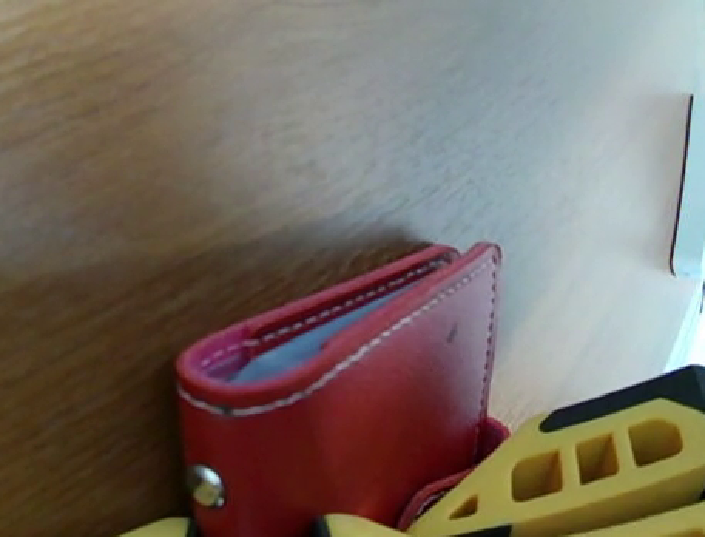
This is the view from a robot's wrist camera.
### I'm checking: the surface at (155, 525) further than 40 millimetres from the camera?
yes

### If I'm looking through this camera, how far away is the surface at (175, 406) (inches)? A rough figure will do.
3 inches

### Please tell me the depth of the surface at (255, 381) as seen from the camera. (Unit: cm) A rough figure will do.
8 centimetres

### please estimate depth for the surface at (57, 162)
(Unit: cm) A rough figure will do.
7 centimetres

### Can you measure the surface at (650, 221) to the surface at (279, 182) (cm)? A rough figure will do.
27 centimetres

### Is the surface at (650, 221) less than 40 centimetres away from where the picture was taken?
yes

